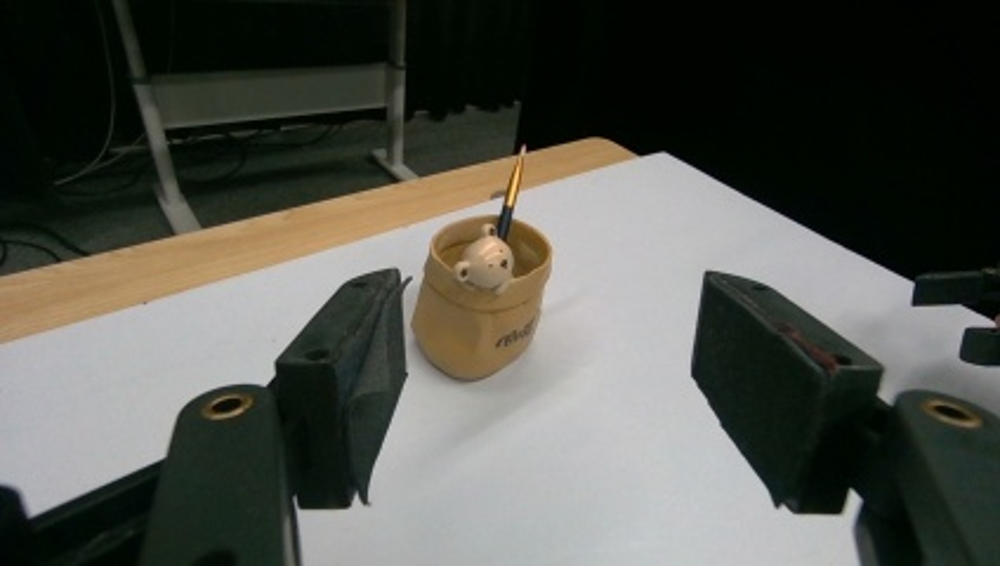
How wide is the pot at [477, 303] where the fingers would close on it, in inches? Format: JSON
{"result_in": 3}
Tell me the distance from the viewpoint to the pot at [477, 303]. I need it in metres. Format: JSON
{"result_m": 0.29}
